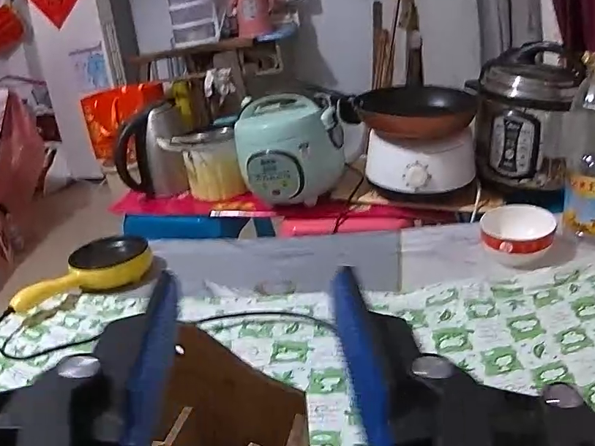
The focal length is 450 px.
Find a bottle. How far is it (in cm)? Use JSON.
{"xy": [594, 196], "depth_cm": 52.8}
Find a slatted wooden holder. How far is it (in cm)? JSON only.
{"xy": [220, 403], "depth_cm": 24.0}
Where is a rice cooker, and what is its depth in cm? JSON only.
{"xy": [290, 140], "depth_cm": 84.8}
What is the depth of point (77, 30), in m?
2.301
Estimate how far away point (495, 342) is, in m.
0.418
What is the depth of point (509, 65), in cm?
78.2
